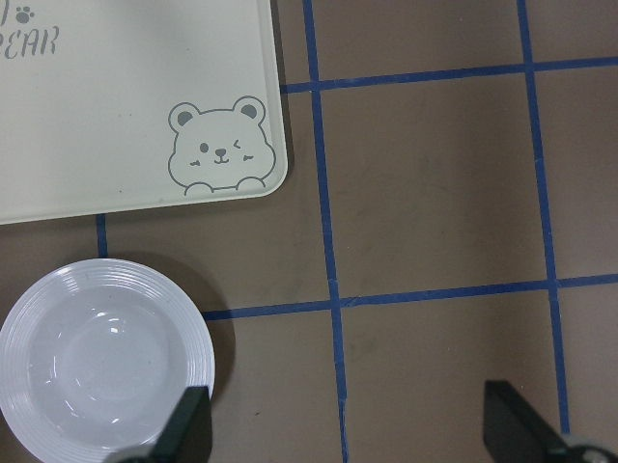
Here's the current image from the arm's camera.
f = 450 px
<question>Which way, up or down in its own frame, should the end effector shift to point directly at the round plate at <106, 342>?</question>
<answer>Shift down.</answer>
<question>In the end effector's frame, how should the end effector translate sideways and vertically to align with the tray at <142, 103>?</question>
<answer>You'd move 19.5 centimetres left and 15.9 centimetres up.</answer>
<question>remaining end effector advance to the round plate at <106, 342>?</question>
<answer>Around 30.9 centimetres to go.</answer>
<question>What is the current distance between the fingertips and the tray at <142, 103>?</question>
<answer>42.7 centimetres.</answer>
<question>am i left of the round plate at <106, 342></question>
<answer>no</answer>
